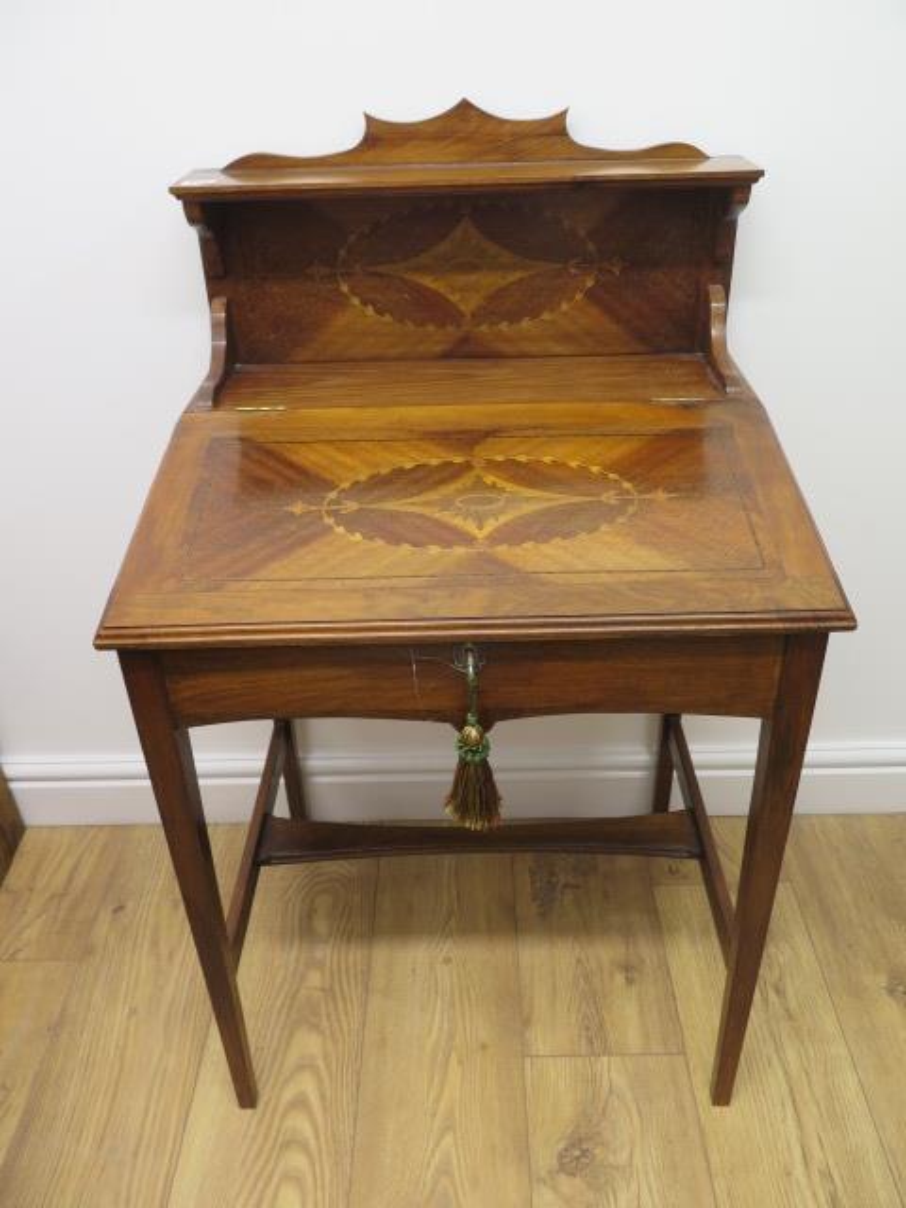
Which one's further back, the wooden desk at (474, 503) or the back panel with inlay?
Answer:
The back panel with inlay.
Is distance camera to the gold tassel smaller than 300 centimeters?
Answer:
Yes.
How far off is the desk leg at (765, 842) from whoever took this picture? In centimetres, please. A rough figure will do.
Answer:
Roughly 155 centimeters.
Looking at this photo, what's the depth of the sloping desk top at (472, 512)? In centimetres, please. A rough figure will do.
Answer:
Roughly 147 centimeters.
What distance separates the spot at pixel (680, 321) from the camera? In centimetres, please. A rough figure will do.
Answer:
Roughly 172 centimeters.
